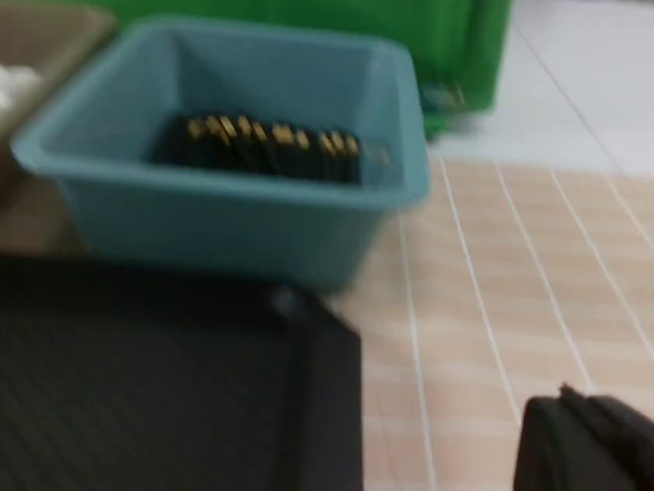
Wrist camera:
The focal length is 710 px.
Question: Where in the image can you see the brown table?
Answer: x=581, y=282

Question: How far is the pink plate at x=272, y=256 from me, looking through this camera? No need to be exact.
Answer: not visible

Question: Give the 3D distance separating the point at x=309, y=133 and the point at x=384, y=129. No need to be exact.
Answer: 9 centimeters

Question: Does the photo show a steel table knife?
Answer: no

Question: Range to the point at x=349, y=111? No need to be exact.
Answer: 62 centimeters

